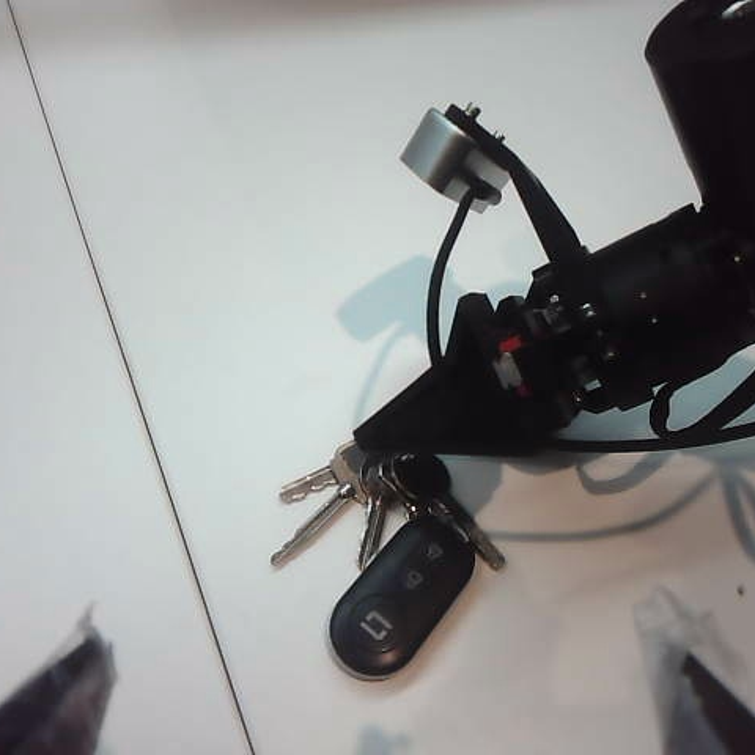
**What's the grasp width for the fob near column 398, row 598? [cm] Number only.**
3.5

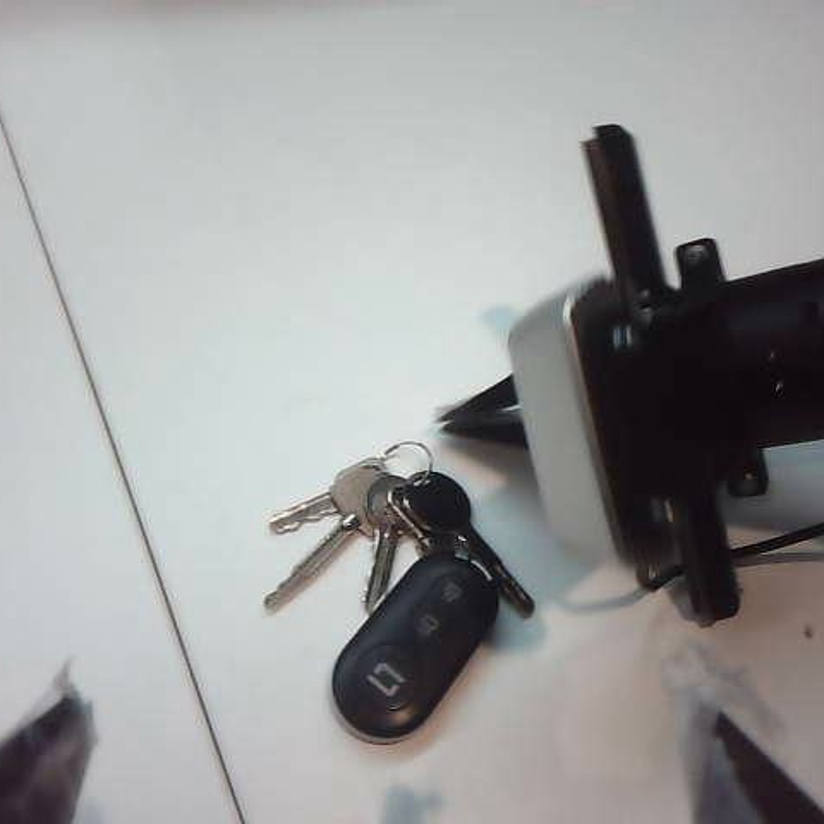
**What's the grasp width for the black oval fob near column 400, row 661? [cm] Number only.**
3.5

